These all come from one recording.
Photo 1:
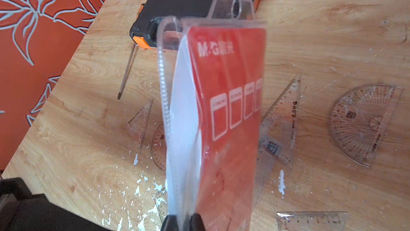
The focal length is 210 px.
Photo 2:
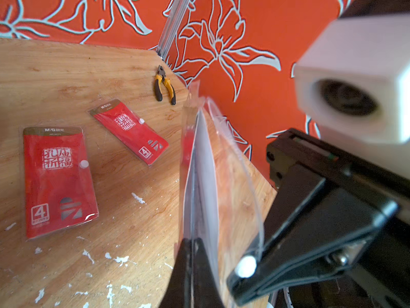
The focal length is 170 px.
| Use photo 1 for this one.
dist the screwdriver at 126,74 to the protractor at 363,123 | 464 millimetres |
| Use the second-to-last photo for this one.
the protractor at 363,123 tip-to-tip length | 91 millimetres |
